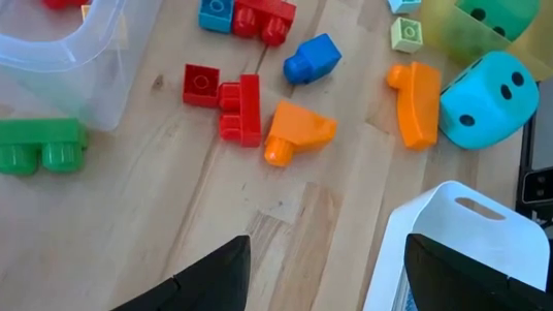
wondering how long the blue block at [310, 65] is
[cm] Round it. It measures roughly 6 centimeters.
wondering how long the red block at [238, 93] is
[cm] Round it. It measures roughly 6 centimeters.
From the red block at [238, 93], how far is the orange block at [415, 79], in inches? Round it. 8 inches
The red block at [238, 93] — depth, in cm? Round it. 32 centimeters.
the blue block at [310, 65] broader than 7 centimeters No
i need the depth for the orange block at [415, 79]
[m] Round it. Approximately 0.38 meters.
